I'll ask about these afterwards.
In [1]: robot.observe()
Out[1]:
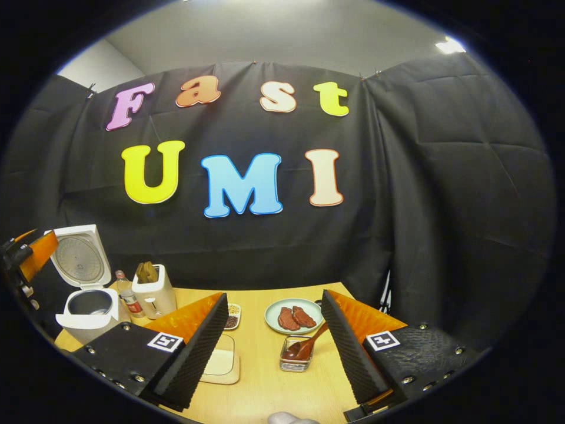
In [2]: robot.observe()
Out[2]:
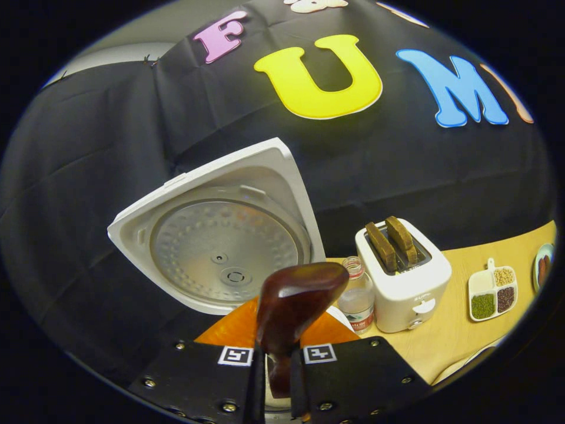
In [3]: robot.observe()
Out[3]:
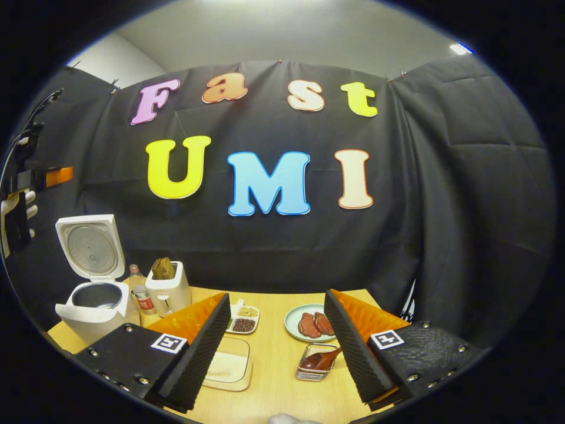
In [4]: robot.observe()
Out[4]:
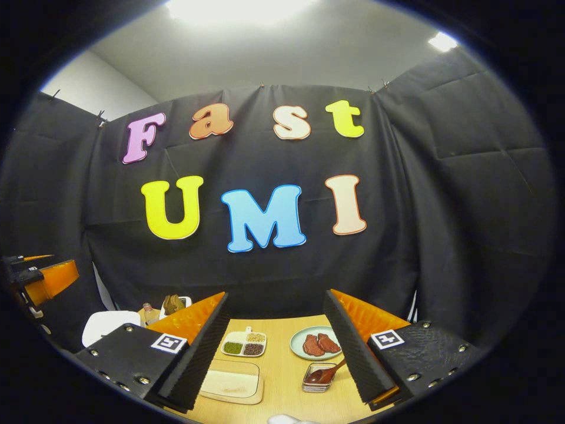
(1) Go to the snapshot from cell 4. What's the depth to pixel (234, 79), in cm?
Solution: About 151.5 cm from the camera.
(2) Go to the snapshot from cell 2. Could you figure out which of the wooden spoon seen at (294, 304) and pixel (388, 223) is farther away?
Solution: Probably pixel (388, 223).
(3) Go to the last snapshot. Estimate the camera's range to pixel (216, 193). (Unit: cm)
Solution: Depth: 81.8 cm.
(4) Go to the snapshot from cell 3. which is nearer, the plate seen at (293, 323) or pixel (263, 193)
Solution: The plate seen at (293, 323), it seems.
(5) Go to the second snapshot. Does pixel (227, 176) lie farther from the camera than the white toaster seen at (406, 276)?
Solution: no
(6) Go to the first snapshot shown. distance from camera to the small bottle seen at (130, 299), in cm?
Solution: Depth: 40.8 cm.
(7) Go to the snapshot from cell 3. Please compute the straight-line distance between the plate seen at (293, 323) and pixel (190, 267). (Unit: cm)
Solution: It's about 55.0 cm.
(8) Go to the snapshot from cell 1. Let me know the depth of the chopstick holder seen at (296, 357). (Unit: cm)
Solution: 30.4 cm from the camera.
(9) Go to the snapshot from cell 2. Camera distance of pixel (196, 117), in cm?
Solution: Looks like 53.6 cm.
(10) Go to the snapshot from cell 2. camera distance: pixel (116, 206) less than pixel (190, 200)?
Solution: no
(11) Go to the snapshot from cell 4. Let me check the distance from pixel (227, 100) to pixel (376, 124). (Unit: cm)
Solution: Close to 87.5 cm.
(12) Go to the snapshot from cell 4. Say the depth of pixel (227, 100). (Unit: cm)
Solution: Roughly 87.6 cm from the viewpoint.
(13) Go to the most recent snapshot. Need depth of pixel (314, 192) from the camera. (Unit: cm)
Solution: Its depth is about 85.1 cm.
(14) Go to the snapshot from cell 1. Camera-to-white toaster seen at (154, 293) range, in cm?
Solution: Maybe 44.2 cm.
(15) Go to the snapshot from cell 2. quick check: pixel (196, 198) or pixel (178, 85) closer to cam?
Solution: It looks like pixel (196, 198) is nearer.
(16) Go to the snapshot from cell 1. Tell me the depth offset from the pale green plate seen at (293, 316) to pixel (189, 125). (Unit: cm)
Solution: Around 18.7 cm deeper.
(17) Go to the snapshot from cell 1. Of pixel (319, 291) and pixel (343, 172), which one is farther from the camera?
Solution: Pixel (343, 172) is farther.
